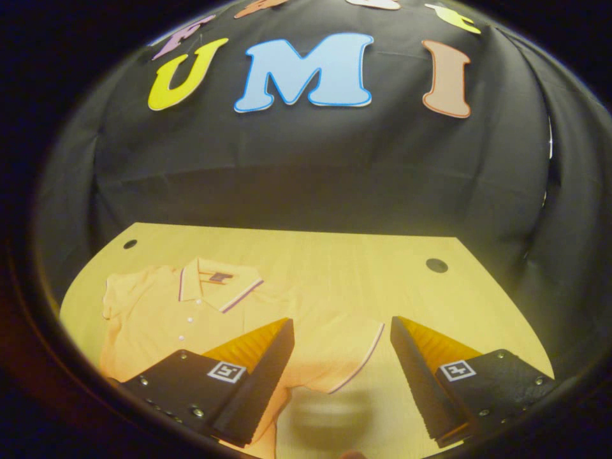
quick q: the shirt at (201, 318) farther from cam than the spot at pixel (453, 188)?
(a) No
(b) Yes
=> a
How far away does the spot at pixel (227, 257) sit from the point where this was shot?
(a) 430 mm
(b) 229 mm
(c) 65 mm
(d) 122 mm
=> a
Is the distance from the camera to the spot at pixel (283, 201) smaller than the distance from the camera to the table at (431, 299)?
(a) Yes
(b) No
=> b
In terms of distance from the camera, does the spot at pixel (404, 185) exceed the spot at pixel (454, 289)?
(a) Yes
(b) No
=> a
How far would I have to move to get from the spot at pixel (264, 380) to the table at (431, 299) in a straight line?
(a) 331 mm
(b) 158 mm
=> a
If you stretched a string from the spot at pixel (404, 185) straight to the shirt at (201, 318), how long would it be?
(a) 2196 mm
(b) 1094 mm
(c) 545 mm
=> c
